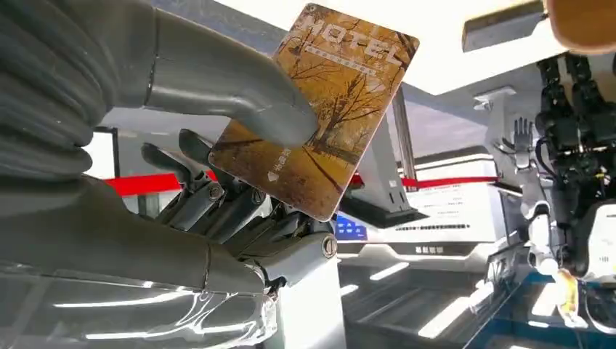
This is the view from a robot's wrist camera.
[INFO] true distance the spot at (473,14) to the spot at (489,25): 0.02 m
[INFO] the spot at (390,223) z-depth: 1.23 m
[INFO] more remote of the spot at (489,25) and the spot at (513,111): the spot at (513,111)
[INFO] nearest pick (the spot at (518,149), the spot at (473,14)): the spot at (473,14)
[INFO] Euclidean distance the spot at (518,149) to the spot at (390,223): 1.10 m
